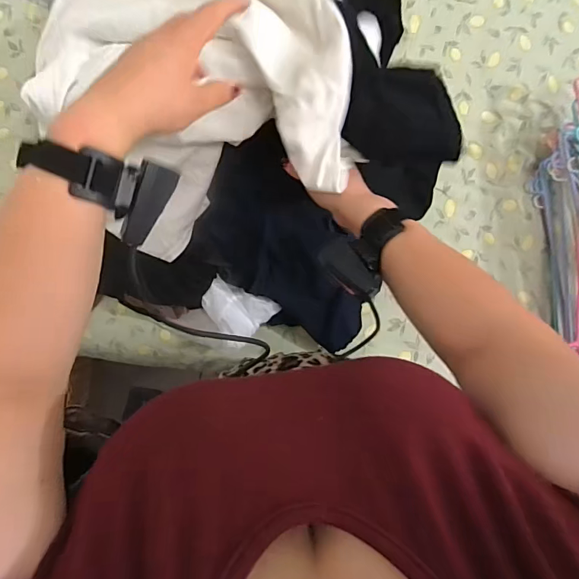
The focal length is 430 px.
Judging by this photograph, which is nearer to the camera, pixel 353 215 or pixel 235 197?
pixel 353 215

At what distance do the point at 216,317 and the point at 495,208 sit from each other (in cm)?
53.1

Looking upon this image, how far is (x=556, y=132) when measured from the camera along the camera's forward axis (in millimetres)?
749

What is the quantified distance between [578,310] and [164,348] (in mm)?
695

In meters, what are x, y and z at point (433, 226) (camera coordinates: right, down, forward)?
(0.258, -0.112, 0.768)

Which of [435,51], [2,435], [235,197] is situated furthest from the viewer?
[435,51]

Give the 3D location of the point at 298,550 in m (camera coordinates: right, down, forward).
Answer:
(0.004, 0.125, 0.205)

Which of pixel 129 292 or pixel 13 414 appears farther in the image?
pixel 129 292

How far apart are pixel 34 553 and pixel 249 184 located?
0.51m

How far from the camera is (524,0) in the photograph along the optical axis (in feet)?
2.49

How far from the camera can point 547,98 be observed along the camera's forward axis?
76.4cm

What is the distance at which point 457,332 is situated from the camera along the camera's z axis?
34.4cm

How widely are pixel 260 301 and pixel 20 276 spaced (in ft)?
1.43

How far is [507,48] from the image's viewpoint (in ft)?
2.50

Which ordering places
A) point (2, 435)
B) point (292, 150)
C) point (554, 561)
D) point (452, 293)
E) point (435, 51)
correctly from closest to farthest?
1. point (554, 561)
2. point (2, 435)
3. point (452, 293)
4. point (292, 150)
5. point (435, 51)

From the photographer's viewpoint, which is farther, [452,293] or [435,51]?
[435,51]

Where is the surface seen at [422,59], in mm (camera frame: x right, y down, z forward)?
(233, -403, 751)

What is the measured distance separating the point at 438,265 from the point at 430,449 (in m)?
0.19

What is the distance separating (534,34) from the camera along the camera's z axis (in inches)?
30.12

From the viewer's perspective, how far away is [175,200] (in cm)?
59.1

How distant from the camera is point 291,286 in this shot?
0.69 m

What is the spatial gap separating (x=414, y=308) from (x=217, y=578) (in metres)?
0.28

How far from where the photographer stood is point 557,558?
0.535ft
